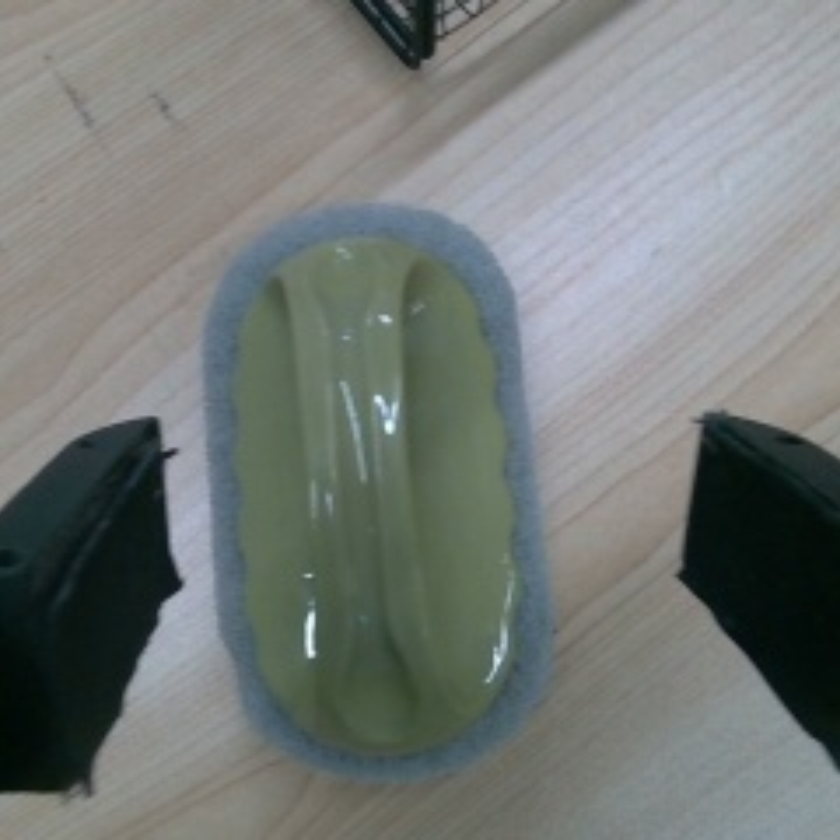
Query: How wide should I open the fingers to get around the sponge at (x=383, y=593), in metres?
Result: approx. 0.084 m
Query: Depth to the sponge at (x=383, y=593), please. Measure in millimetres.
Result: approx. 159 mm
